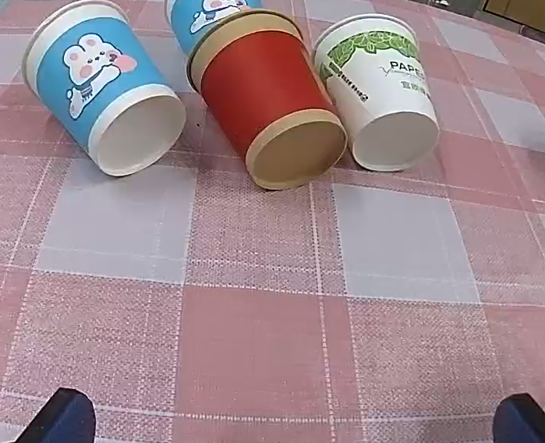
(1) Give me the depth of the point at (19, 154). Report lengths in inches.
Solution: 10.1 inches
(2) Give the depth of the point at (55, 367) relative to the camera. Report lengths in inches.
Solution: 7.1 inches
(3) is the point at (352, 368) nearer to camera compared to the point at (209, 16)
Solution: yes
(4) how about the point at (207, 197), is it farther than 20 inches from the camera
Solution: no
(5) How far does the camera sit from the point at (217, 108), in inches?
Solution: 10.3 inches
